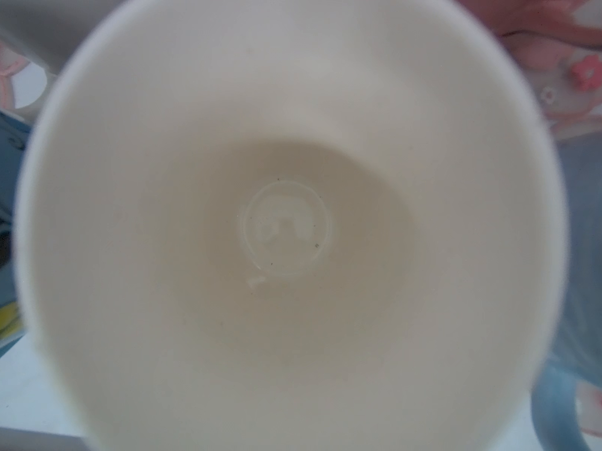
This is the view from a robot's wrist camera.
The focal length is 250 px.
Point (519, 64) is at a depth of 15 centimeters.
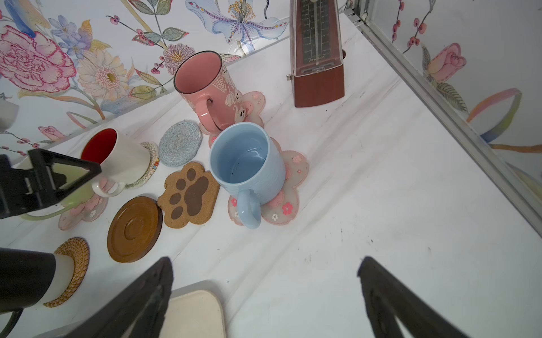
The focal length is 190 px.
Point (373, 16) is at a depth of 46 centimeters.
